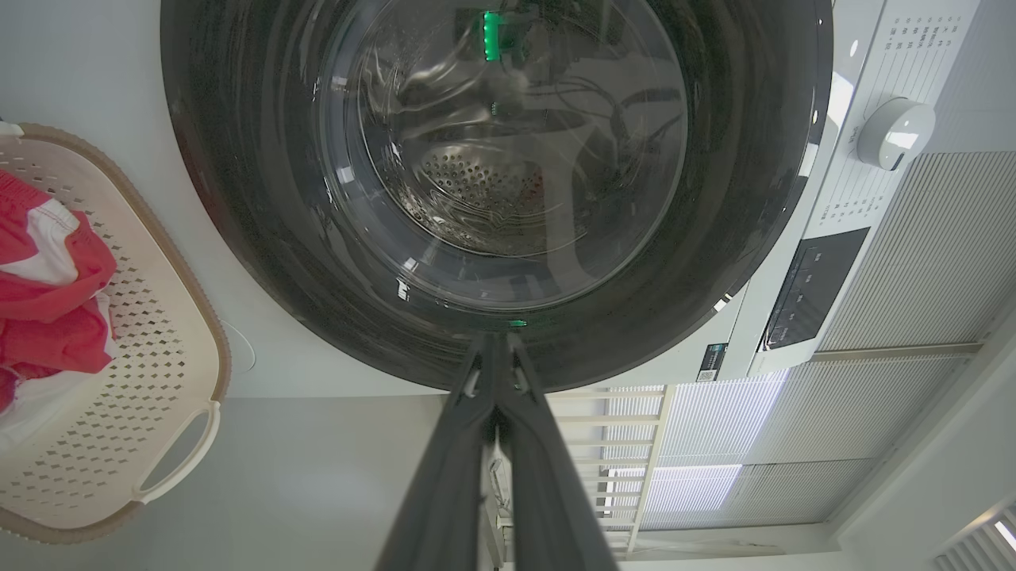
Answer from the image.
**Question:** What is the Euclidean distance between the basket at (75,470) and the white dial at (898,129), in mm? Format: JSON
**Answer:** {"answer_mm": 777}

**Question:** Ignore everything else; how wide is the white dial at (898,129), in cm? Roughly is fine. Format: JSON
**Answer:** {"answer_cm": 5}

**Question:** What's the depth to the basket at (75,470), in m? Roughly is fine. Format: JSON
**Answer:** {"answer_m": 0.33}

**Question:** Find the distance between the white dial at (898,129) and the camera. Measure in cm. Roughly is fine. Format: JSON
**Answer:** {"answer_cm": 32}

